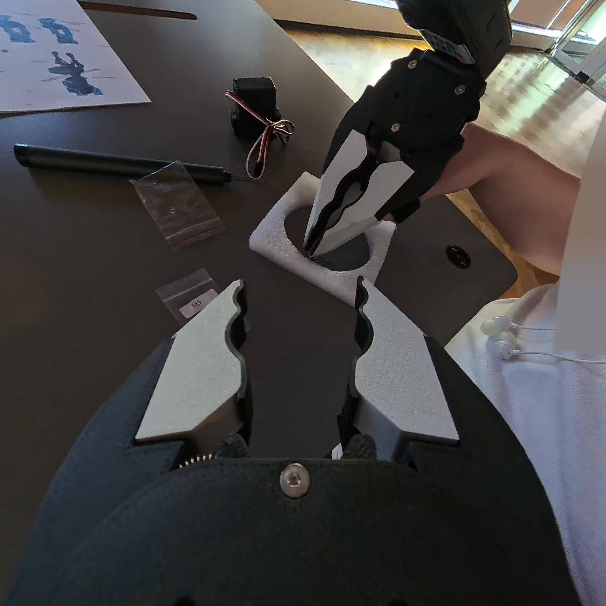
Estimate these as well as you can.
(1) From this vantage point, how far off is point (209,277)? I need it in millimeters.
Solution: approx. 206 millimeters
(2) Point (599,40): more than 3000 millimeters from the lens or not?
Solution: yes
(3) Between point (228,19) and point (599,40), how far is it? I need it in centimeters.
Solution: approx. 874.5 centimeters
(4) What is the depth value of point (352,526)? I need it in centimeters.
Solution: approx. 4.4 centimeters
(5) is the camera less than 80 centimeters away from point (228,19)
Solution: yes
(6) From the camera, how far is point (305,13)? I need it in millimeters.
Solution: approx. 3038 millimeters
